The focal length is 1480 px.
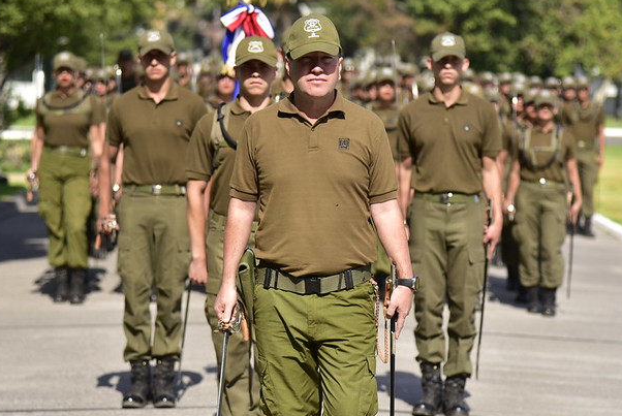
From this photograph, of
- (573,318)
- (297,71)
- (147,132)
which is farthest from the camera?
(573,318)

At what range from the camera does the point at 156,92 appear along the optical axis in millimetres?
9311

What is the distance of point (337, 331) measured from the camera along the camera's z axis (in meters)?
5.95

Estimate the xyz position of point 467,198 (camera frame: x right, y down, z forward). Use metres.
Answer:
(0.98, -0.06, 9.23)

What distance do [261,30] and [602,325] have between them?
480 cm

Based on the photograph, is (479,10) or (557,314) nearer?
(557,314)

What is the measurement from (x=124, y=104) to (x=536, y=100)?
566 centimetres

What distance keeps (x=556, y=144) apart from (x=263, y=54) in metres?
6.79

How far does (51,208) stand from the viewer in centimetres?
1367

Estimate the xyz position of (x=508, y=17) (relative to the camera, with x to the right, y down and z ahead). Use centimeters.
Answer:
(776, -750, 5792)

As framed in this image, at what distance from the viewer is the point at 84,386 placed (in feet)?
31.9

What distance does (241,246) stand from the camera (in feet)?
20.0

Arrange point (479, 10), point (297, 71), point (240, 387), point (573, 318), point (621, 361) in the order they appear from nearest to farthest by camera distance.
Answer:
point (297, 71)
point (240, 387)
point (621, 361)
point (573, 318)
point (479, 10)

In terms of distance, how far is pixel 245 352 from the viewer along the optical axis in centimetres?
788

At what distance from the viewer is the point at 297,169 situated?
5898mm

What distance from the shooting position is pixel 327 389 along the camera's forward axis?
597 centimetres

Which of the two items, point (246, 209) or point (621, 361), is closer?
point (246, 209)

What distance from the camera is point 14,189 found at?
84.3 feet

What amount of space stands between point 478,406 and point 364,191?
3762mm

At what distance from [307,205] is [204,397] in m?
3.76

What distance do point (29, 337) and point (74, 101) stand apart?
8.91 feet

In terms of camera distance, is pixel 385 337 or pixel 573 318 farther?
pixel 573 318

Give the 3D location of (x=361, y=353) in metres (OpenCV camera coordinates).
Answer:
(0.20, 0.59, 5.97)
